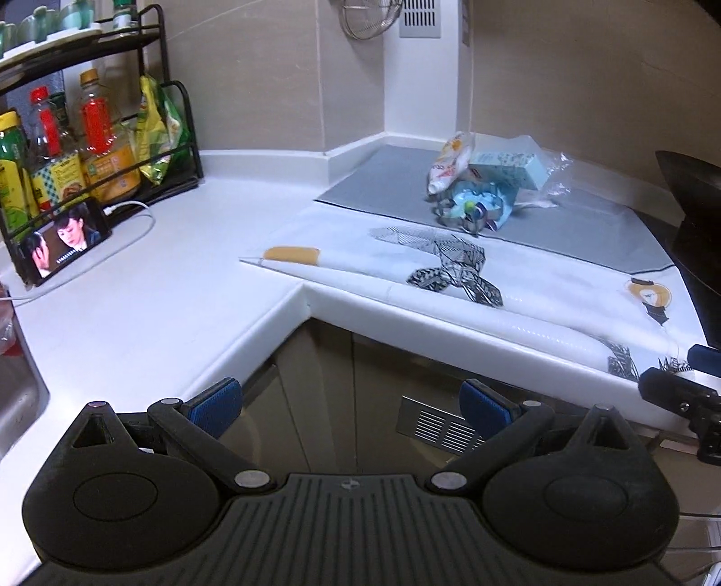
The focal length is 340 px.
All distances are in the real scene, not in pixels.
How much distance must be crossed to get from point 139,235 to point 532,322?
20.62 inches

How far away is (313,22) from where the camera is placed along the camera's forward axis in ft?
1.158

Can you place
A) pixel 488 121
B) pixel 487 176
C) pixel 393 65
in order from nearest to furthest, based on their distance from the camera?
1. pixel 487 176
2. pixel 393 65
3. pixel 488 121

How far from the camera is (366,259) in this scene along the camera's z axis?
0.305 meters

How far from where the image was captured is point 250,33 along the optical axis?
0.393m

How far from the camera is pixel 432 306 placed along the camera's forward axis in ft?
0.886

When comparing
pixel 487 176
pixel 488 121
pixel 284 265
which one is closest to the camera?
pixel 284 265

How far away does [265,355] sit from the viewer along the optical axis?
288 mm

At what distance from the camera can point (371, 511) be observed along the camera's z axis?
0.051 meters

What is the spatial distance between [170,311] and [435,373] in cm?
26.9

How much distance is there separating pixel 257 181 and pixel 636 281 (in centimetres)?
60.6

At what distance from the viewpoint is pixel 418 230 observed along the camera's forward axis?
0.373m

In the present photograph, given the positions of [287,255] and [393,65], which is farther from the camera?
[393,65]

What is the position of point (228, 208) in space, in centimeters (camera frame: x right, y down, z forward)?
(-19.7, -14.3, 47.6)

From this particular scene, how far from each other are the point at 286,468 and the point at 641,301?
1.606 feet

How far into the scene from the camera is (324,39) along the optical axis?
379 millimetres

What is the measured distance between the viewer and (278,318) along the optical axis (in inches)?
11.46

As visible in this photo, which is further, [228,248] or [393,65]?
[393,65]

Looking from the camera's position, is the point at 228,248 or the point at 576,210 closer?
the point at 228,248

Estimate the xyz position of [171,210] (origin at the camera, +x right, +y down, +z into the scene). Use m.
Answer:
(-0.318, -0.156, 0.497)

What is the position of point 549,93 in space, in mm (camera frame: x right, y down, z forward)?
(417, -452, 532)

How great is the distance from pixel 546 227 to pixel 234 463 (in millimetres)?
459

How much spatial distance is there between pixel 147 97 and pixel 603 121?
0.907 metres
